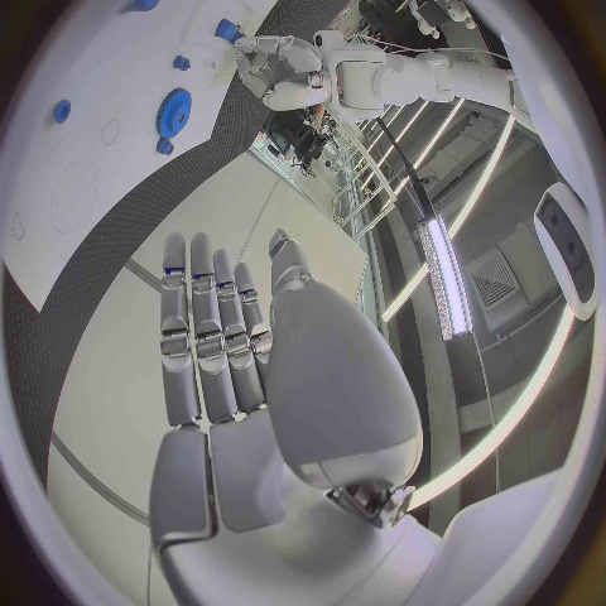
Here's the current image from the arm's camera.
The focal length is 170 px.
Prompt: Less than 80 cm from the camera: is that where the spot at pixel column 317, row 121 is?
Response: Nope.

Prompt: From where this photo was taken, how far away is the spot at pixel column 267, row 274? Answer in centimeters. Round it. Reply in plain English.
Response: The spot at pixel column 267, row 274 has a depth from the camera of 117 cm.

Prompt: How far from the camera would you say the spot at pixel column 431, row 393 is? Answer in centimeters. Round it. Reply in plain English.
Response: The camera sees the spot at pixel column 431, row 393 at a depth of 149 cm.

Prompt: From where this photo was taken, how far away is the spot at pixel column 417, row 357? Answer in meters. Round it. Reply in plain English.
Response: The camera is separated from the spot at pixel column 417, row 357 by 1.77 m.

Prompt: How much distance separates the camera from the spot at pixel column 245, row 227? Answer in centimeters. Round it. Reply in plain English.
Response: In this image, the depth of the spot at pixel column 245, row 227 is roughly 111 cm.

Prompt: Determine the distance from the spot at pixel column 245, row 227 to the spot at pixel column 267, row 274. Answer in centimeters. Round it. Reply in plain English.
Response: Measured point to point, the spot at pixel column 245, row 227 and the spot at pixel column 267, row 274 are 30 cm apart.

